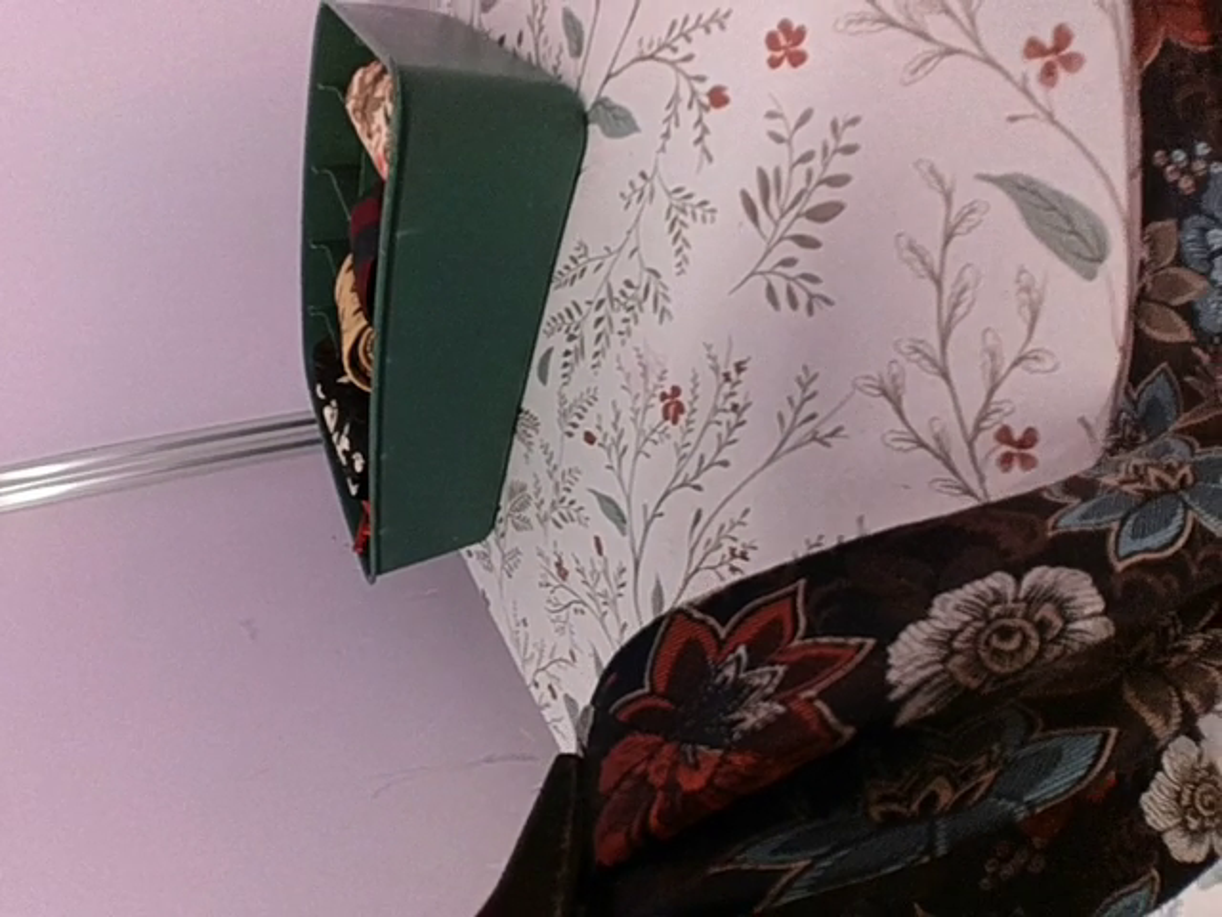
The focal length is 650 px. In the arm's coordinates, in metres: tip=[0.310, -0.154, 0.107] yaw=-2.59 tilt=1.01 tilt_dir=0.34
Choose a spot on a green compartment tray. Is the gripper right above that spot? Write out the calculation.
Green compartment tray: pixel (489, 134)
Where the gripper would land: (949, 594)
Offset right in the image ≈ -0.159 m
Offset up in the image ≈ 0.129 m
Image right, in the arm's axes = (cos(yaw), sin(yaw)) = (cos(-2.59), sin(-2.59)) = (-0.852, -0.524)
Image up, in the arm's axes = (-sin(yaw), cos(yaw)) = (0.524, -0.852)
Move = offset right · image right + offset up · image up = -0.159 · (-0.852, -0.524) + 0.129 · (0.524, -0.852) = (0.203, -0.027) m
Target = tip + move = (0.310, -0.154) + (0.203, -0.027) = (0.513, -0.181) m
Distance to move = √(0.203² + (-0.027)²) = 0.205 m
Lined up (within 0.02 m)? 0.205 ≥ 0.02, so no
